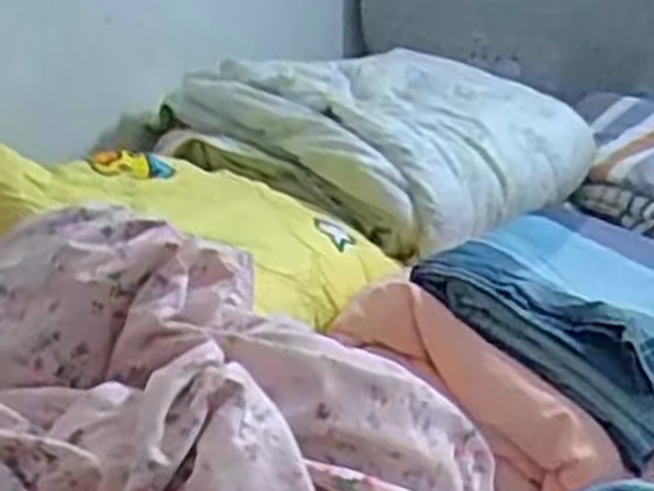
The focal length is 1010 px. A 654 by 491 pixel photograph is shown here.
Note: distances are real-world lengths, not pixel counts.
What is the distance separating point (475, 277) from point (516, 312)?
51 mm

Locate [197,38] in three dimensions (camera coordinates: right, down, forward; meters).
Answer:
(-0.200, -0.322, 1.590)

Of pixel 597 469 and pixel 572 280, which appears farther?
pixel 572 280

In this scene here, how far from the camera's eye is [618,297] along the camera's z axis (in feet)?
3.167

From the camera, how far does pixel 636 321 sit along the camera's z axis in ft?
2.979

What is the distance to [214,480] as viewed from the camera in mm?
479

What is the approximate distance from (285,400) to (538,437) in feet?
1.235

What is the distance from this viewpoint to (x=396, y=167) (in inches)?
45.85

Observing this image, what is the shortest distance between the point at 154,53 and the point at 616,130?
2.462 feet

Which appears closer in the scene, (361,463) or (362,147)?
(361,463)

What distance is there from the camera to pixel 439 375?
883mm

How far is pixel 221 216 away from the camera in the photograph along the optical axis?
95.9cm

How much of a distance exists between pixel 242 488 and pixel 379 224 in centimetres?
70.0

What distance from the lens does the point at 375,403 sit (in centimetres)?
56.7

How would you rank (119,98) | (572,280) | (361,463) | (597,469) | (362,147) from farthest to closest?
1. (119,98)
2. (362,147)
3. (572,280)
4. (597,469)
5. (361,463)

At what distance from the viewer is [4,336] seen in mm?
583

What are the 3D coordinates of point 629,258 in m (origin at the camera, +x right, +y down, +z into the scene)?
(0.348, 0.015, 1.138)

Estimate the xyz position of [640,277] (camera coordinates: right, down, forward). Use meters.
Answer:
(0.344, 0.035, 1.085)

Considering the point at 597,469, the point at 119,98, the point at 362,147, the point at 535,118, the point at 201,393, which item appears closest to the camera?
the point at 201,393

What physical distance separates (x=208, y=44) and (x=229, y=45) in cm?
3.2

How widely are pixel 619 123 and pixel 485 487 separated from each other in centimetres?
111.9

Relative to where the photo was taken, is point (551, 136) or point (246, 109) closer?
point (246, 109)

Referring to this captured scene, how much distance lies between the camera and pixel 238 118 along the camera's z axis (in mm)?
1261
